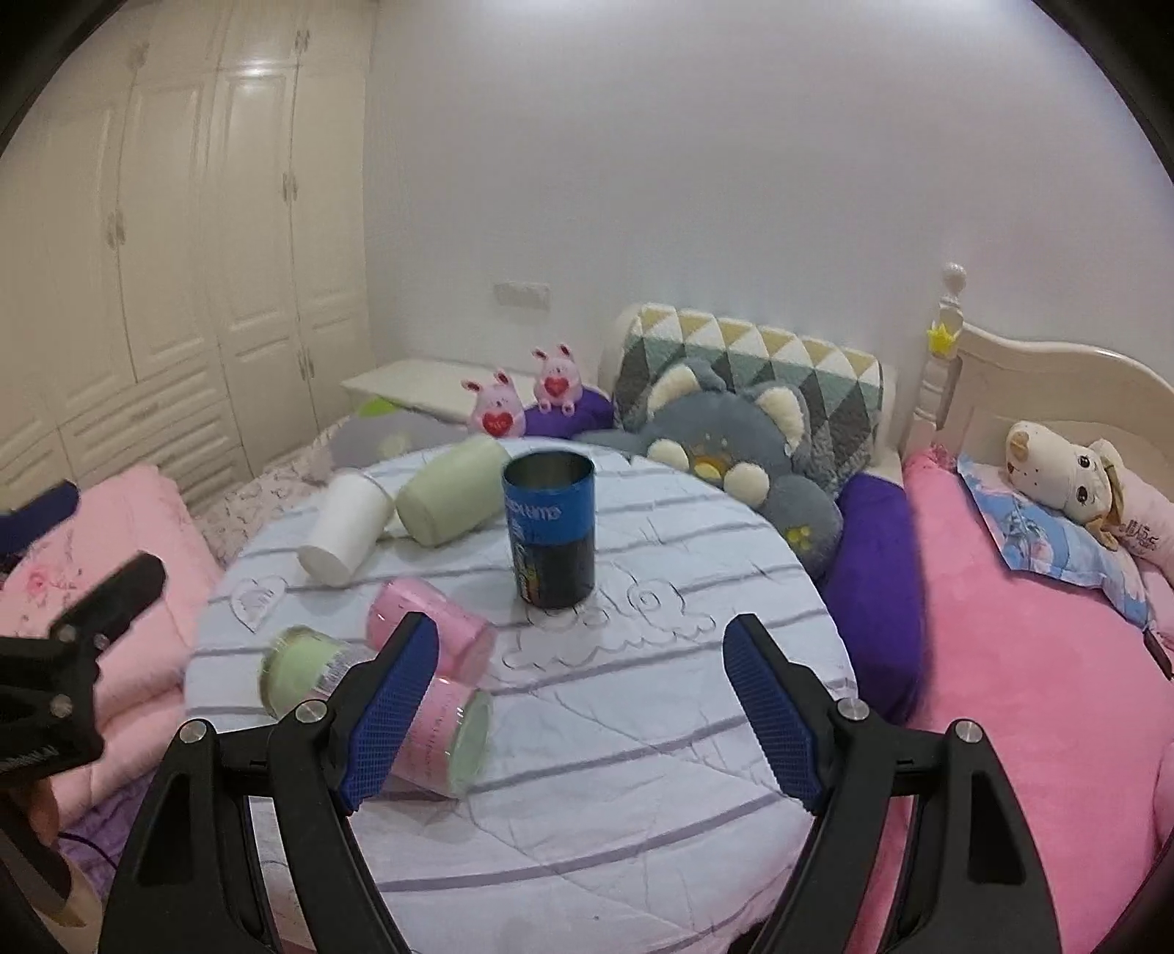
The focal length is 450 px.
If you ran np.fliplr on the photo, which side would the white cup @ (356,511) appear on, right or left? right
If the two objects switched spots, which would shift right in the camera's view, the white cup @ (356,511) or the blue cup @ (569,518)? the white cup
